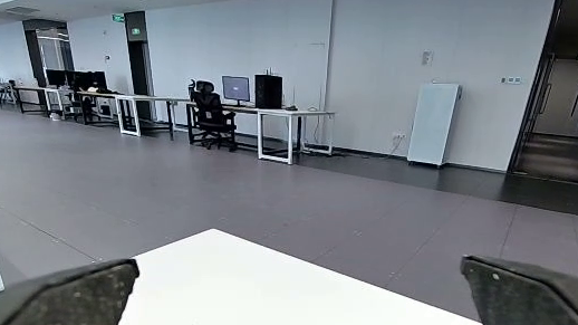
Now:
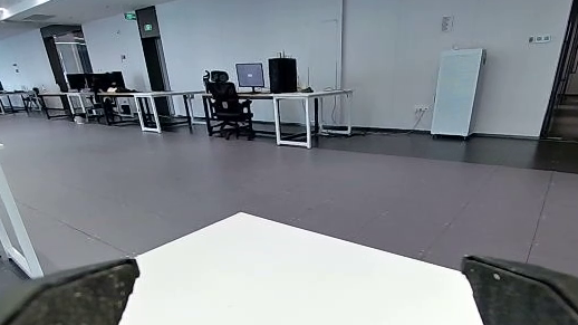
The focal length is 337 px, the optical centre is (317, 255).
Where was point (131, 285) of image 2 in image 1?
on the gripper
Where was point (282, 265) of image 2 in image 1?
[249, 286]
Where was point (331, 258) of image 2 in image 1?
[298, 282]
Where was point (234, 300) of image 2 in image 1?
[198, 320]
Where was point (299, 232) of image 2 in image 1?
[269, 254]
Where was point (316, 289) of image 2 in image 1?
[280, 313]
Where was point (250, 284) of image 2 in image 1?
[215, 304]
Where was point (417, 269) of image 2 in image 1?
[378, 297]
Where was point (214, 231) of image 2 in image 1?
[184, 247]
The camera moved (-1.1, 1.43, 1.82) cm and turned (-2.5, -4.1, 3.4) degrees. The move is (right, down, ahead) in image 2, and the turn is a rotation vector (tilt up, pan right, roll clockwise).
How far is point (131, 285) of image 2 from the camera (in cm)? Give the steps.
Match in image 1: it moves with the camera, so can't triangulate
Depth by eye: about 9.4 cm
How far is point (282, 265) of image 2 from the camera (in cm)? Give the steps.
Match in image 1: (249, 286)
Lens distortion: small
Without the rotation = (249, 286) rotated by (2.5, 4.1, -3.4) degrees = (275, 274)
Parallax in y = 274 - 265 = 9 px, too small to triangulate
Depth by eye: about 47.7 cm
